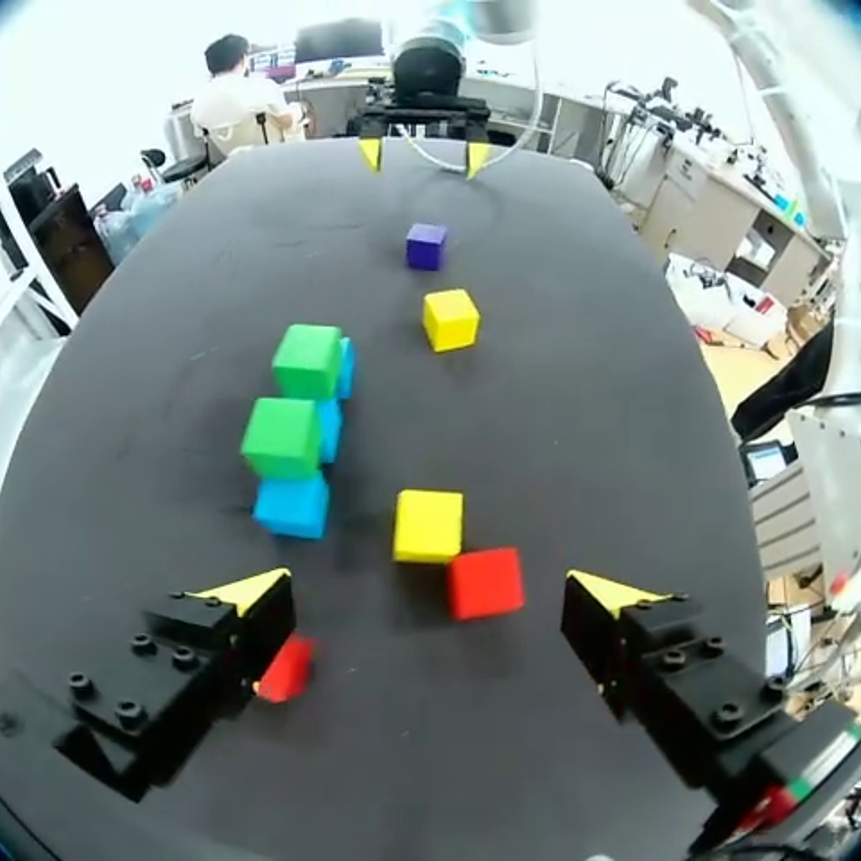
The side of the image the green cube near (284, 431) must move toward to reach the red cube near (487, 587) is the right.
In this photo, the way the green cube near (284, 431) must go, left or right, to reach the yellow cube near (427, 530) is right.
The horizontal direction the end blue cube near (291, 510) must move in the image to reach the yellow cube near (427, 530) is right.
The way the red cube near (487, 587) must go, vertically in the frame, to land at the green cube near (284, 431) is up.
